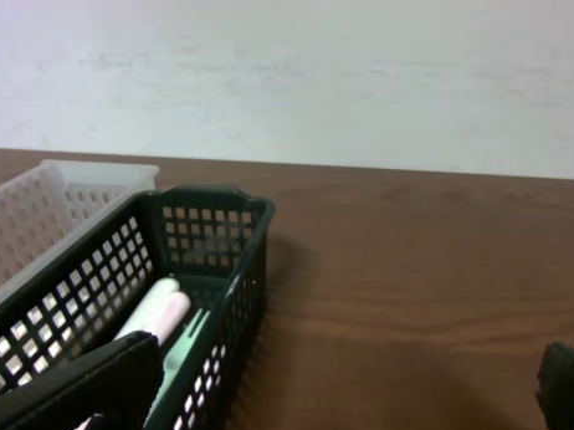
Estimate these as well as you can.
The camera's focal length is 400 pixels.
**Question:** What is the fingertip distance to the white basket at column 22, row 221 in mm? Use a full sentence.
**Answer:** The white basket at column 22, row 221 lies roughly 392 millimetres from the fingertips.

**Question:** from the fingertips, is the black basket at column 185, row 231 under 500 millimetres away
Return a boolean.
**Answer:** true

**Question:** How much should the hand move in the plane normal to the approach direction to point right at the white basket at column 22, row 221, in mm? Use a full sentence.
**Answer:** To center the white basket at column 22, row 221 on the tool axis, the gripper moves 291 millimetres to the left and 77 millimetres down.

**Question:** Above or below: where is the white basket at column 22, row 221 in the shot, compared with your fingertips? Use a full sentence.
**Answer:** The white basket at column 22, row 221 appears above the fingertips in the shot.

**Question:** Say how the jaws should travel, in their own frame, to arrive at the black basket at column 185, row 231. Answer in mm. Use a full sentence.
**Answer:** In the gripper frame, the offset from the fingertips to the black basket at column 185, row 231 is 150 millimetres to the left, 91 millimetres down and 261 millimetres forward.

